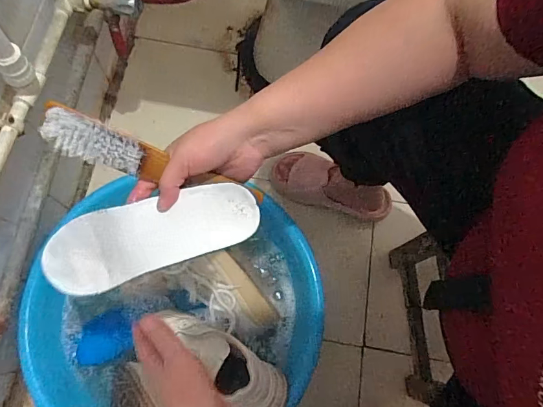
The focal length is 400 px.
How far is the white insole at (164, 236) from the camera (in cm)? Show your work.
Opposite edges: (41, 270), (256, 200)
Real size ~ 21.6 cm
Size in the image = sqrt((256 - 41)**2 + (270 - 200)**2) = 226 px
Depth = focal length * real size / size in the image = 400 * 21.6 / 226 = 38.2 cm
